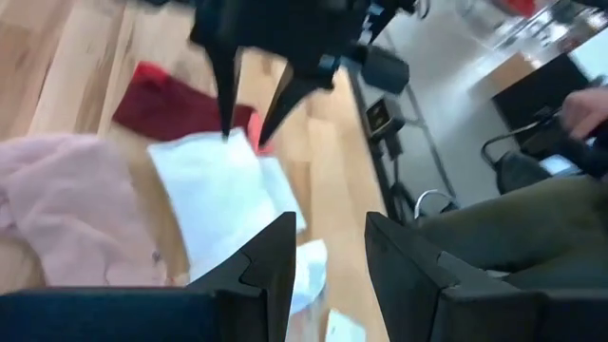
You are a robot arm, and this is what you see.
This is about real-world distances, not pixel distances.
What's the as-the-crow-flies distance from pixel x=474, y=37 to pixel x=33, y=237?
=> 4864 millimetres.
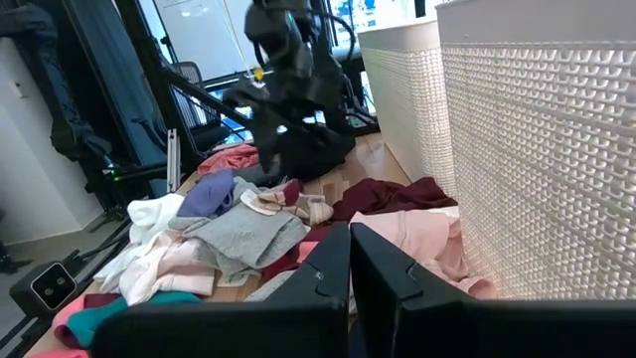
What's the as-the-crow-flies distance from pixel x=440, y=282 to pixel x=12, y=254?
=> 3825 millimetres.
